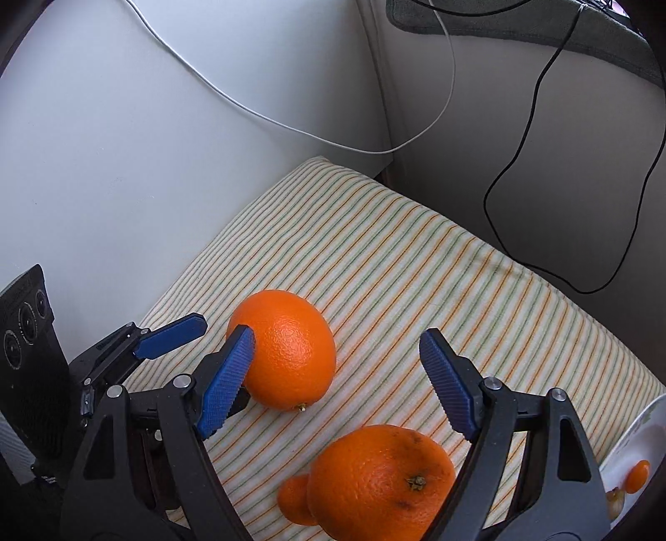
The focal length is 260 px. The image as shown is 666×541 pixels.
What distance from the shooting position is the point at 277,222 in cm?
24.0

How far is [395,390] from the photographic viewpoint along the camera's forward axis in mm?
139

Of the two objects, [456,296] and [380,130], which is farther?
[380,130]

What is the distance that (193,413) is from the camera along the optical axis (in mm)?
59

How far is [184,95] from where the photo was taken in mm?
159

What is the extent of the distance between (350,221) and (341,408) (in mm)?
146

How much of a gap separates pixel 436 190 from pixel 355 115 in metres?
0.184

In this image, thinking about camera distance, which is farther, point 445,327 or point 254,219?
point 254,219

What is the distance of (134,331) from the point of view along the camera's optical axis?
0.475 ft

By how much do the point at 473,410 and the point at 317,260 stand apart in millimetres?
160

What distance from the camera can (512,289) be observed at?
14.4cm

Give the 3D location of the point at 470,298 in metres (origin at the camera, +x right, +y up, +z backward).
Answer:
(0.089, -0.023, -0.151)

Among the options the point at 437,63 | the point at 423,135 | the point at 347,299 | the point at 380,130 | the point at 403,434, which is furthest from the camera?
the point at 380,130

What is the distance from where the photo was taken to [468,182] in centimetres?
32.6

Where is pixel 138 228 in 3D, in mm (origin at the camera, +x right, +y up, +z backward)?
(-188, 33, -191)

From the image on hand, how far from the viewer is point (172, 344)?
0.145 metres

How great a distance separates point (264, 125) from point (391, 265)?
192 millimetres
